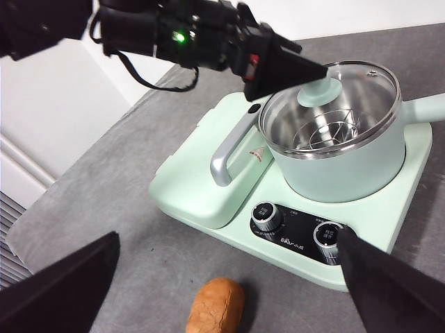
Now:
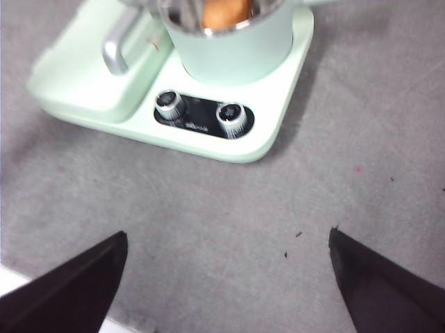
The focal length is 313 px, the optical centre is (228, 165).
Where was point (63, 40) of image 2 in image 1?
[183, 148]
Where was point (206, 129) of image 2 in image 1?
[301, 247]
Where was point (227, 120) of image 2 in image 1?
[324, 243]
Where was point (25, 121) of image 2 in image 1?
[145, 213]
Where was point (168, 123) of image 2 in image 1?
[263, 235]
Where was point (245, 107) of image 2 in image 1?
[347, 227]
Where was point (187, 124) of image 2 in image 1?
[282, 238]
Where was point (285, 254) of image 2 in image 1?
out of view
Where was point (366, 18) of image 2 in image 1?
out of view
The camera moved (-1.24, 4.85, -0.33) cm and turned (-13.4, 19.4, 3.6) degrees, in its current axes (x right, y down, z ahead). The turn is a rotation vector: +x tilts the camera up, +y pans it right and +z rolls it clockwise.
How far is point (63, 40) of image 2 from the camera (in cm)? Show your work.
Match in image 1: (183, 148)
Lens distortion: small
Without the rotation = (183, 148) rotated by (13.4, -19.4, -3.6) degrees = (55, 72)
Shift in y = 72 - 40 = 32 px
Pixels from centre = 72 - 165 = -93 px
Depth = (focal length * move down - pixels from centre * move ahead) / shift = (313 * 4.85 - (-93) * (-0.33)) / 32 = (1518.05 - 30.69) / 32 = 1487.36 / 32 = 46.5 cm
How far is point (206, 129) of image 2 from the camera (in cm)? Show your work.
Match in image 1: (301, 247)
Lens distortion: small
Without the rotation = (301, 247) rotated by (13.4, -19.4, -3.6) degrees = (195, 169)
Shift in y = 169 - 129 = 40 px
Pixels from centre = 169 - 165 = 4 px
Depth = (focal length * move down - pixels from centre * move ahead) / shift = (313 * 4.85 - 4 * (-0.33)) / 40 = (1518.05 - (-1.32)) / 40 = 1519.37 / 40 = 38.0 cm
